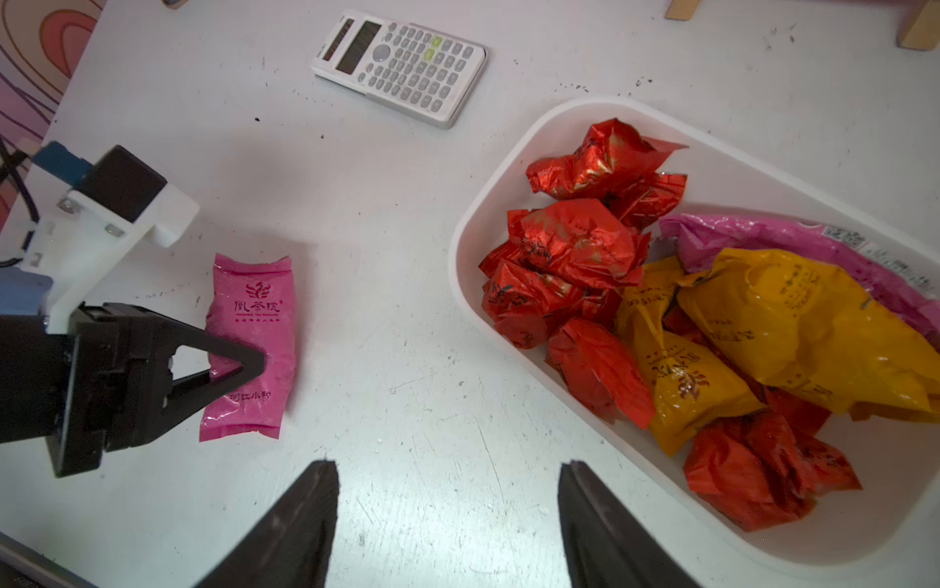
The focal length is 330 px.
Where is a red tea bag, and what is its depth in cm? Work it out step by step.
Position in the image: (615, 156)
Endpoints: (587, 132), (619, 186)
Apparent span = √((619 − 587)² + (186 − 132)²) = 63 px
Physical span ≈ 3.6 cm
Distance from the camera = focal length × physical span ÷ apparent span = 330 × 3.6 ÷ 63 = 18.9 cm
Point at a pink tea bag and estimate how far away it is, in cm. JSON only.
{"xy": [249, 317], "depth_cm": 26.2}
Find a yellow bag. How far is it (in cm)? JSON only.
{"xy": [781, 309], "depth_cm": 14.9}
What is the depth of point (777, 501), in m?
0.146
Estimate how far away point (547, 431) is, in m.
0.235
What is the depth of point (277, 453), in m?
0.267
